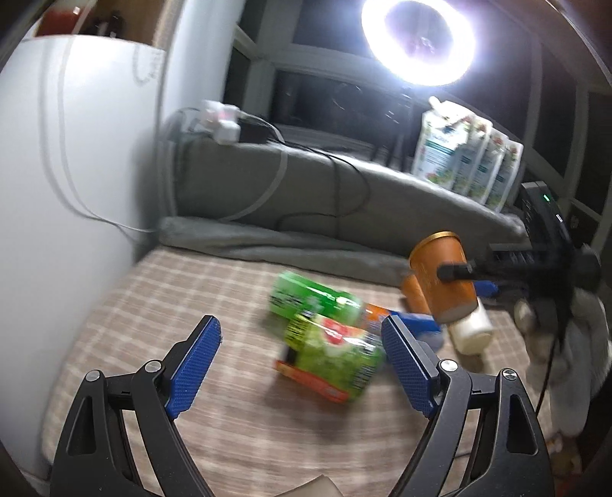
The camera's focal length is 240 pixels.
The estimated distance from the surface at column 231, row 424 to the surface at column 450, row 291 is 10.1in.
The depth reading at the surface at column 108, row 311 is 9.9in.
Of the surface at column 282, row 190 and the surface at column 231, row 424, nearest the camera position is the surface at column 231, row 424.
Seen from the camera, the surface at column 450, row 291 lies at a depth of 7.8in.
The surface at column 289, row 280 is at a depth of 12.0in.
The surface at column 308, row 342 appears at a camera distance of 8.4in.
